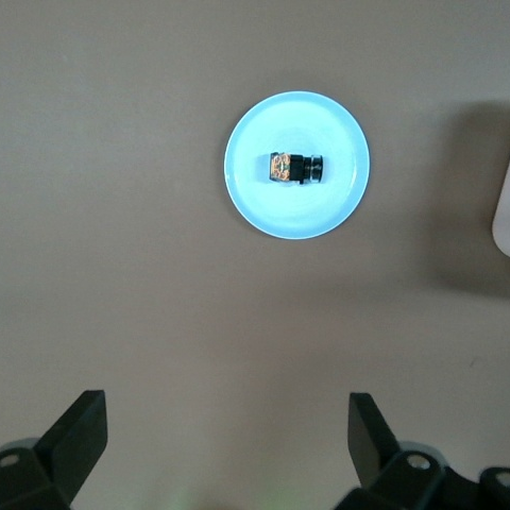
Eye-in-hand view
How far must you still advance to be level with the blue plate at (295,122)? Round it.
Around 38 cm.

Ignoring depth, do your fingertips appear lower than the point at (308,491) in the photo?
No.

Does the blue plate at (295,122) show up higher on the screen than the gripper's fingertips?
Yes.

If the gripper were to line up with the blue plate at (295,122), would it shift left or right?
Right.

